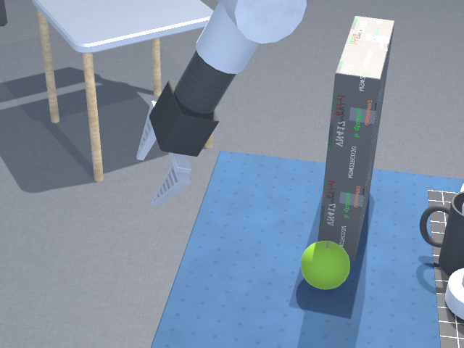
Straight-line distance, pixel (372, 246) to the box at (354, 131): 9.0 in.
Seen from the camera, the mug at (452, 235) lies at a depth of 44.7 in.
Looking at pixel (119, 157) and the box at (354, 131), the one further back is pixel (119, 157).
Pixel (385, 98) has a depth from the camera of 114.7 in.
